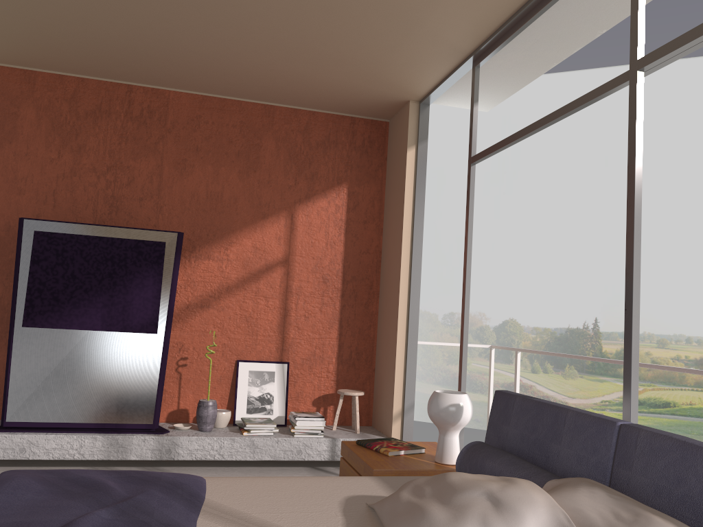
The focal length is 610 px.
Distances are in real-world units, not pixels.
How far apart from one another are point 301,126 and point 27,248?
2.51 metres

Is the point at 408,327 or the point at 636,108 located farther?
the point at 408,327

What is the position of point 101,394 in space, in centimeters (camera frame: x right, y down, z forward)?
(-189, 99, 459)

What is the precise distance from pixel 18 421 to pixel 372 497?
3.30m

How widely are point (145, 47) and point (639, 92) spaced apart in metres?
3.48

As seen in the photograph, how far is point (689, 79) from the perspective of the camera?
777 inches

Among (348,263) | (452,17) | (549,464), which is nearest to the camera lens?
(549,464)

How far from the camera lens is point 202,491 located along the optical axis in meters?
2.22

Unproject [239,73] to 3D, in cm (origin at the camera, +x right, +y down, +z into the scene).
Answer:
(-90, -154, 493)

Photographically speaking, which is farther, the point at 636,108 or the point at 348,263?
the point at 348,263

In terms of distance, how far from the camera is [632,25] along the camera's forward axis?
2.67 metres

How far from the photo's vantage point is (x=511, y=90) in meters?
4.95

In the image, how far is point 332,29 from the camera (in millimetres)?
4074

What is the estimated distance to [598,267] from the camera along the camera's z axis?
20301 mm

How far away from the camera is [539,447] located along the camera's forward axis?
2.32 meters

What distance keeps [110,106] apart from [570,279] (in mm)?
18182

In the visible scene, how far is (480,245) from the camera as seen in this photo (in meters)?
22.1

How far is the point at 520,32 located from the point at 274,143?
2500 mm

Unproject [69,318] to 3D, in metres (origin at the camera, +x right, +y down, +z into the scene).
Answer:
(-2.14, 0.41, 4.61)

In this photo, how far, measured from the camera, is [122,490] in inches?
83.2

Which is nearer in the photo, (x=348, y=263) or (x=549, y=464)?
(x=549, y=464)

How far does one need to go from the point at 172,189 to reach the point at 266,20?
74.4 inches

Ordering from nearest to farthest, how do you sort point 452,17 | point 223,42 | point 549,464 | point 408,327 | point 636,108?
point 549,464 < point 636,108 < point 452,17 < point 223,42 < point 408,327
